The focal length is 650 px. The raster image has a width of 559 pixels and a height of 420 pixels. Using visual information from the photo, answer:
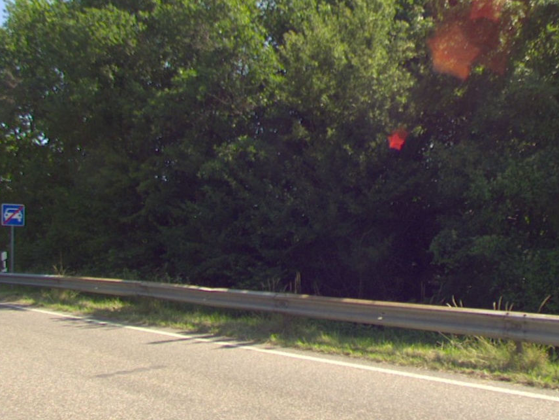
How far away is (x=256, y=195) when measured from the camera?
1748 cm

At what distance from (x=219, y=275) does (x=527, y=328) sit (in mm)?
12635

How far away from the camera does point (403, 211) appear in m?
15.9

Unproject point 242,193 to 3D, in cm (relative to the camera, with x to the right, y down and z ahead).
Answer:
(-93, -40, 1685)

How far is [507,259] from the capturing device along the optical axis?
12238 mm

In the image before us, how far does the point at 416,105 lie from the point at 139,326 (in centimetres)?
715

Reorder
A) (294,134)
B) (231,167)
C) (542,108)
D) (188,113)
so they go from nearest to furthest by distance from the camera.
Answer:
(542,108)
(294,134)
(231,167)
(188,113)

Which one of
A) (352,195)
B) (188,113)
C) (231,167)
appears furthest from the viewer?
(188,113)

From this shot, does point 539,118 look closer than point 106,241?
Yes

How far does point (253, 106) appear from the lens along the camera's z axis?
1938cm

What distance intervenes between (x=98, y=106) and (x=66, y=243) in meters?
6.18

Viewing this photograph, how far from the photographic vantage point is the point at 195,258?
18.6 meters

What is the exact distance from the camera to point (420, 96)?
16995mm

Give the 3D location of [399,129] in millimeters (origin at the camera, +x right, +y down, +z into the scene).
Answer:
(2770, -1802, 14921)

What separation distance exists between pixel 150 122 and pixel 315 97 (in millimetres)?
7403

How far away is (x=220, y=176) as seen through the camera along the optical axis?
18282mm

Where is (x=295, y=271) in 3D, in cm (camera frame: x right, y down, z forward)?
(43, 153, 1662)

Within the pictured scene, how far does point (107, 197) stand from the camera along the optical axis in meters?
21.9

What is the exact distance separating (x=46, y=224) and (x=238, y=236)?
16.0 m

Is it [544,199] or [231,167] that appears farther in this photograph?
[231,167]

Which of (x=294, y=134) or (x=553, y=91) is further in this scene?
(x=294, y=134)

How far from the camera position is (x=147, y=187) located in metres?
20.3

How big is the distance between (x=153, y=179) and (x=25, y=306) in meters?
6.37
